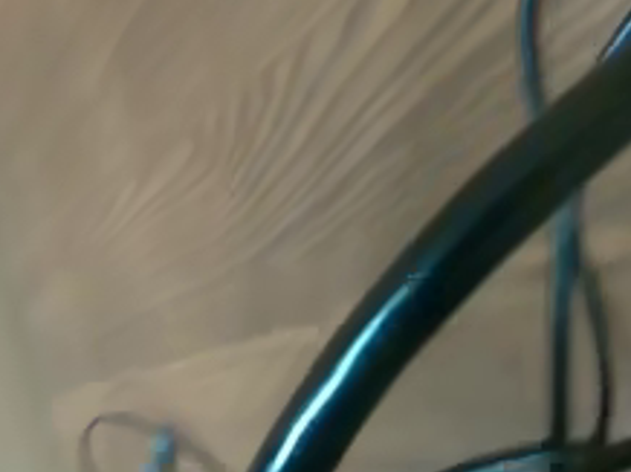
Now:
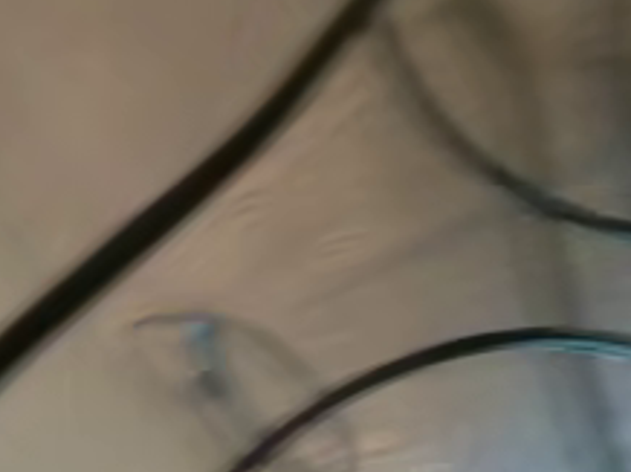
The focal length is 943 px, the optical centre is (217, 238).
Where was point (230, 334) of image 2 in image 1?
[185, 463]
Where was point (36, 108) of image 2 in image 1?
[89, 186]
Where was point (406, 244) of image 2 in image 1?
[421, 455]
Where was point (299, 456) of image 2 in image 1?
out of view
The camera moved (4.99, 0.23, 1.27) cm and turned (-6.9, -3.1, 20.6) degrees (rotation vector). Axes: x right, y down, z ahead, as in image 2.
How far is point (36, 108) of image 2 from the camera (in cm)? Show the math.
In image 1: (89, 186)
Lens distortion: small
Corrected for the turn = (89, 186) rotated by (6.9, 3.1, -20.6) degrees = (108, 114)
Disparity in x = 108 − 36 = 72 px
Pixels from centre = 108 − 217 = -109 px
Depth = (focal length × move right − pixels from centre × move ahead) / disparity = (943 × 4.99 − (-109) × 1.27) / 72 = (4705.57 − (-138.43)) / 72 = 4844 / 72 = 67.3 cm
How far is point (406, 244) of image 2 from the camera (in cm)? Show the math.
In image 1: (421, 455)
Lens distortion: small
Corrected for the turn = (421, 455) rotated by (6.9, 3.1, -20.6) degrees = (514, 249)
Disparity in x = 514 − 406 = 108 px
Pixels from centre = 514 − 217 = 297 px
Depth = (focal length × move right − pixels from centre × move ahead) / disparity = (943 × 4.99 − 297 × 1.27) / 108 = (4705.57 − 377.19) / 108 = 4328.38 / 108 = 40.1 cm
